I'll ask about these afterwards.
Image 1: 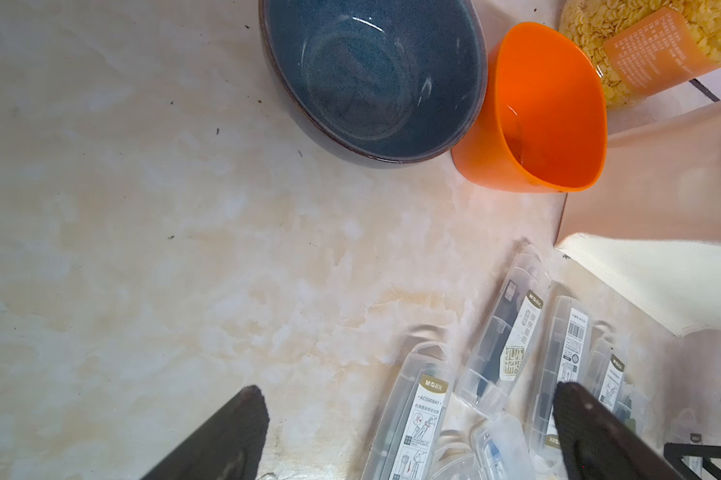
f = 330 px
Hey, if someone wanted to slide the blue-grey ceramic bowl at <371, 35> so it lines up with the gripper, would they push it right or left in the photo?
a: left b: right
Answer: b
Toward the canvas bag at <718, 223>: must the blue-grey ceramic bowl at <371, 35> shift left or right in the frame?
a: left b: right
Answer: b
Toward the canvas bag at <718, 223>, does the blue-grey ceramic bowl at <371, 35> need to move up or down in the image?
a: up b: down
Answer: b
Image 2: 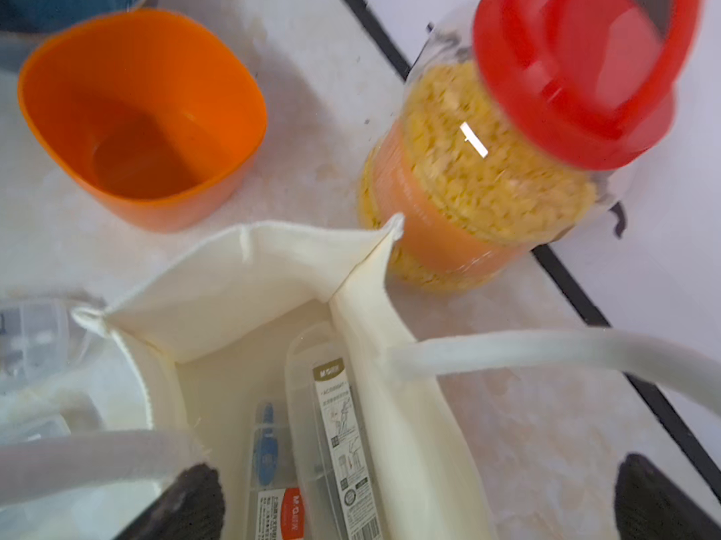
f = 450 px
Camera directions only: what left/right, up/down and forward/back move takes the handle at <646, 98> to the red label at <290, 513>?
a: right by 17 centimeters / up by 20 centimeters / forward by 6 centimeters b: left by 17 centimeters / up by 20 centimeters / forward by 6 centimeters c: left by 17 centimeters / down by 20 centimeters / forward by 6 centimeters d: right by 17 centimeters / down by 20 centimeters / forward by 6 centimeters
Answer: c
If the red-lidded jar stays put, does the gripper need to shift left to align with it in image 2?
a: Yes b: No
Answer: b
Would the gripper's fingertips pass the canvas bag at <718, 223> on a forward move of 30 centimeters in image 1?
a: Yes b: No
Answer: a
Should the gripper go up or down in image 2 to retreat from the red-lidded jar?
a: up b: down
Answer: b
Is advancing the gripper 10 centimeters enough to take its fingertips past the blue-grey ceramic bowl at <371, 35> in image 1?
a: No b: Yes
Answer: a
